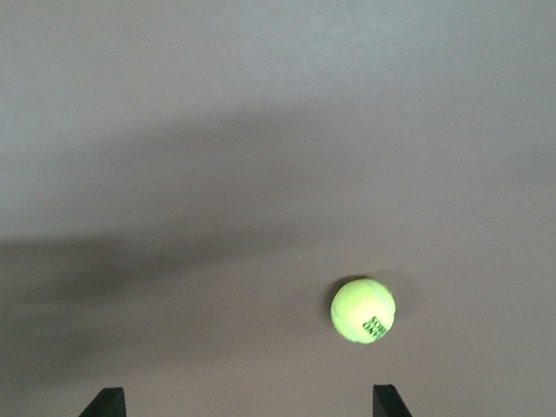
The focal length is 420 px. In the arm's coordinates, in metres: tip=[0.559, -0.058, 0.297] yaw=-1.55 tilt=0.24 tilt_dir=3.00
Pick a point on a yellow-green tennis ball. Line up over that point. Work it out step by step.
Yellow-green tennis ball: at (363, 308)
Going straight down, the gripper lands at: (275, 197)
Offset right in the image ≈ 0.091 m
Offset up in the image ≈ -0.107 m
Image right, in the arm's axes = (cos(yaw), sin(yaw)) = (cos(-1.55), sin(-1.55)) = (0.021, -1.000)
Image up, in the arm's axes = (-sin(yaw), cos(yaw)) = (1.000, 0.021)
Move = offset right * image right + offset up * image up = 0.091 * (0.021, -1.000) + (-0.107) * (1.000, 0.021) = (-0.105, -0.093) m
Target = tip + move = (0.559, -0.058) + (-0.105, -0.093) = (0.454, -0.151) m
Distance to move = sqrt((-0.105)^2 + (-0.093)^2) = 0.140 m
Lined up before moving (within 0.02 m)? 0.140 >= 0.02, so no
